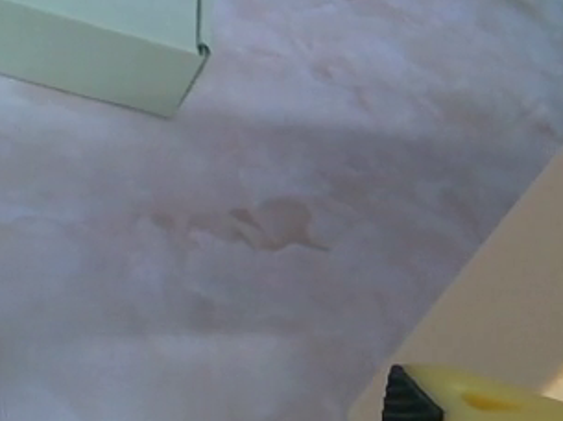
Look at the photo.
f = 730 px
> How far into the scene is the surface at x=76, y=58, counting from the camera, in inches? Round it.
It's roughly 11 in from the lens.
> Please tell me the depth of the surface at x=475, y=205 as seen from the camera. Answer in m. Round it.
Estimated at 0.38 m.
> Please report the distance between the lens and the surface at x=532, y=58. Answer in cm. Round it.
50 cm, roughly.
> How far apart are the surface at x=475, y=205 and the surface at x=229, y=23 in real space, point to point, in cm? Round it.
Roughly 16 cm.
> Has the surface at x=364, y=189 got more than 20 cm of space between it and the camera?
yes
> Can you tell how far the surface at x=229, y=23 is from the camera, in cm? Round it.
37 cm.
